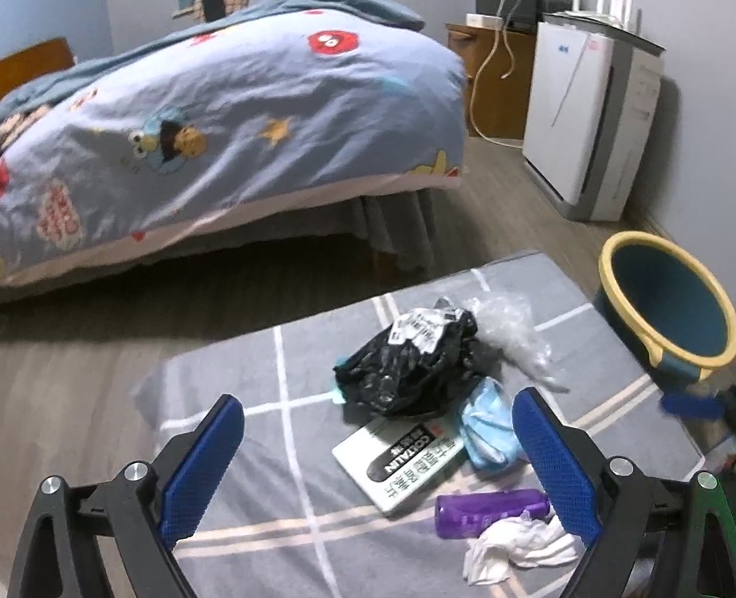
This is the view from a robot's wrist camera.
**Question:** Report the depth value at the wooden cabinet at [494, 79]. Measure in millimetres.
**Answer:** 1142 mm

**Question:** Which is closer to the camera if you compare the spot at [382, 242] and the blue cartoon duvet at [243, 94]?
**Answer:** The blue cartoon duvet at [243, 94]

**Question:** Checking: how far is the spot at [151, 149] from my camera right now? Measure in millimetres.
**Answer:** 472 mm

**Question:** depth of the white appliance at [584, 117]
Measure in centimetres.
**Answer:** 70.8 cm

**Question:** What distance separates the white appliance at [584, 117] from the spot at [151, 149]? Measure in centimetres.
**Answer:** 99.5 cm

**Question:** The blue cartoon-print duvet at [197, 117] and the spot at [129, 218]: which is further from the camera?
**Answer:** The spot at [129, 218]

